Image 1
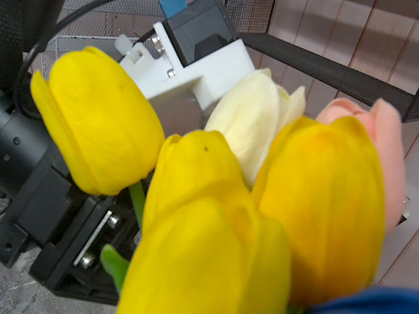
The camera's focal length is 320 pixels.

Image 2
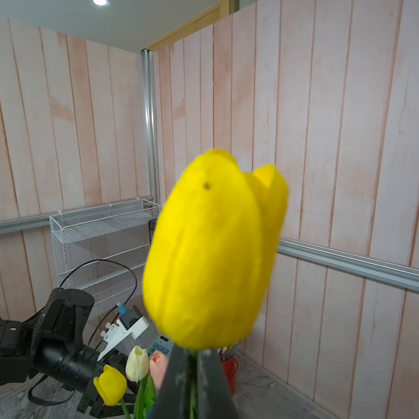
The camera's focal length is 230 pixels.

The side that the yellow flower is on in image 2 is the left.
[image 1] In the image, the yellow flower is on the left.
